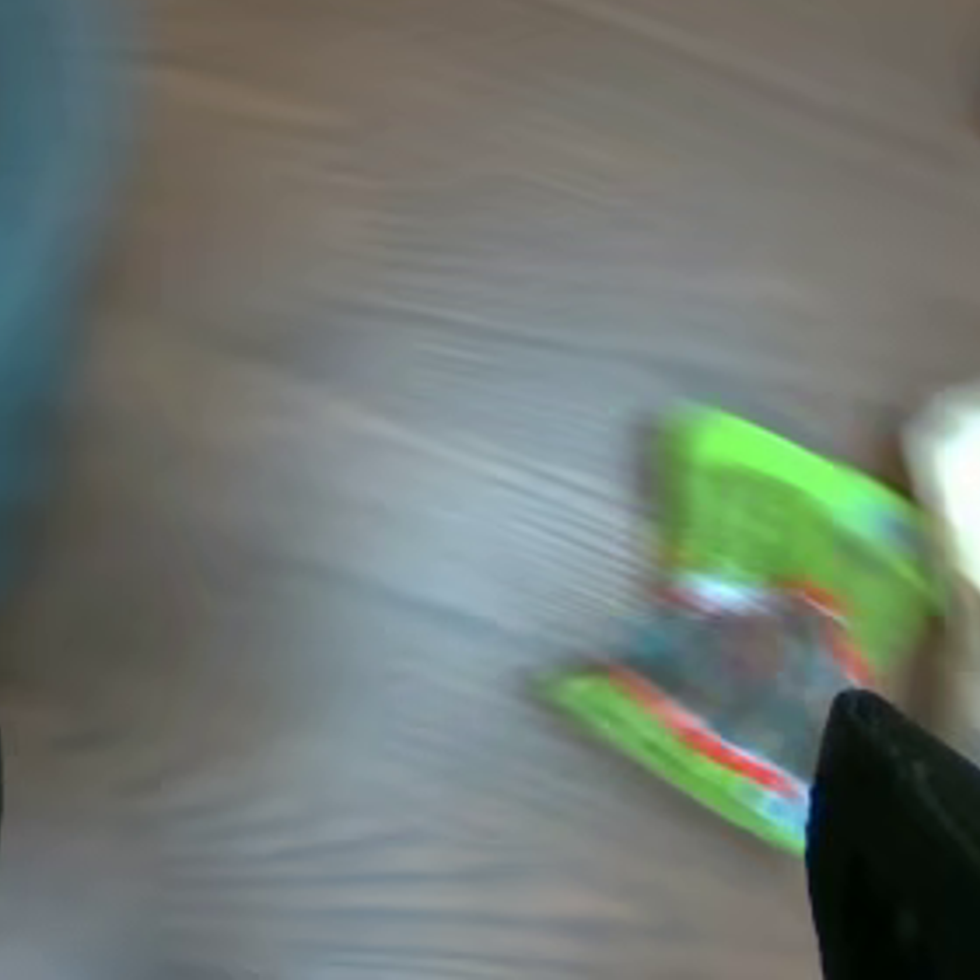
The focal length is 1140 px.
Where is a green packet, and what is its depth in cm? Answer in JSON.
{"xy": [792, 607], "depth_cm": 46.5}
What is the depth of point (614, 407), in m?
0.512
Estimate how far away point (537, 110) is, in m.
0.533
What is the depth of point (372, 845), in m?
0.470
